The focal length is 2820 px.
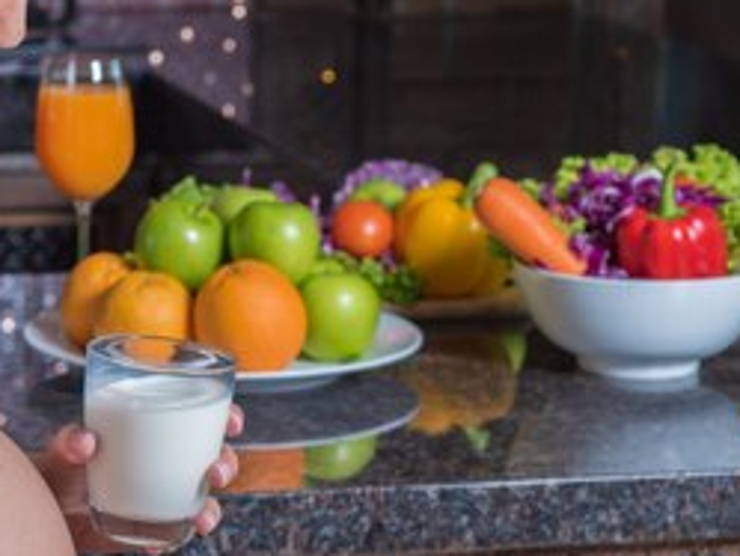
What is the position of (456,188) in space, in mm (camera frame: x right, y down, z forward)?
(81, -84, 2651)

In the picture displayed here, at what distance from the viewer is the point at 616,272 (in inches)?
95.1

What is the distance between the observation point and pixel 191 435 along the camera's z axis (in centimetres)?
183

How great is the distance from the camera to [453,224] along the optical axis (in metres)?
2.60

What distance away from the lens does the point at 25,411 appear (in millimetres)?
2266

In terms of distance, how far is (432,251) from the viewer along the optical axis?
8.53ft

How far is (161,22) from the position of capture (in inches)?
193

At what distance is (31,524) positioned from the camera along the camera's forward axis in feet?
5.56

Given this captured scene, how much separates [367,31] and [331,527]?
2919 millimetres

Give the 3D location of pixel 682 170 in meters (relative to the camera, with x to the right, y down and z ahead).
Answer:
(0.28, -0.09, 2.50)

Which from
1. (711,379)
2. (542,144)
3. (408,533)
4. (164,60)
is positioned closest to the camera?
(408,533)

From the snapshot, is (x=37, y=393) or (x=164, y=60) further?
(x=164, y=60)

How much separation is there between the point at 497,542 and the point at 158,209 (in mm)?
489

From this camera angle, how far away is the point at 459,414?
7.56ft

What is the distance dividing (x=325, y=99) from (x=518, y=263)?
1.70 meters

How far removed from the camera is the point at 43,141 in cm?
305

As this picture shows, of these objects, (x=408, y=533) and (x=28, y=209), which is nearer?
(x=408, y=533)

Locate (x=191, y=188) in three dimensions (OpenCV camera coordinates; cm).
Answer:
(-16, -8, 247)

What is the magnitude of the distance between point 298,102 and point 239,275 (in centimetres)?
182

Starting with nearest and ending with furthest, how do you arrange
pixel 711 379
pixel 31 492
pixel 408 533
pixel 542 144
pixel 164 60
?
1. pixel 31 492
2. pixel 408 533
3. pixel 711 379
4. pixel 542 144
5. pixel 164 60

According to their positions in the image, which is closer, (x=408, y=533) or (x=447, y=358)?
(x=408, y=533)

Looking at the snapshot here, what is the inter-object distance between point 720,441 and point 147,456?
575 millimetres

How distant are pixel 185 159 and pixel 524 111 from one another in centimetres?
50
